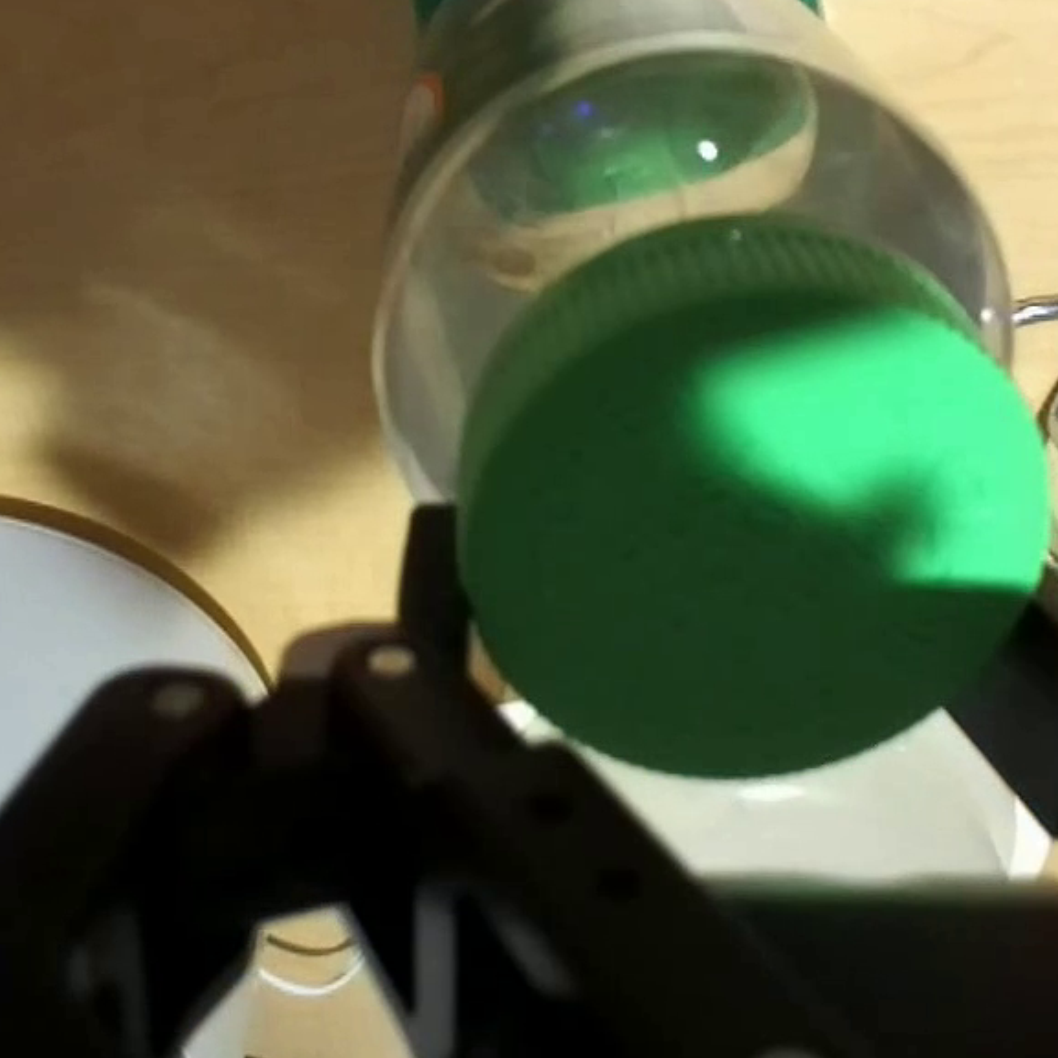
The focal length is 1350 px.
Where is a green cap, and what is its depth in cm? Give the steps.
Pixel: (752, 538)
Edge pixels: (460, 513), (1046, 477)
Size in pixels = √((1046 − 460)² + (513 − 477)²) = 587 px
True size ≈ 5.6 cm
Depth = focal length × true size ÷ size in pixels = 1350 × 5.6 ÷ 587 = 12.9 cm
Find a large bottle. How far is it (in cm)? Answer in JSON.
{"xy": [703, 406], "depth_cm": 12.4}
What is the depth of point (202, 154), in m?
0.49
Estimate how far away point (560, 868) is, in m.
0.09
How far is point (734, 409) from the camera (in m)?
0.12
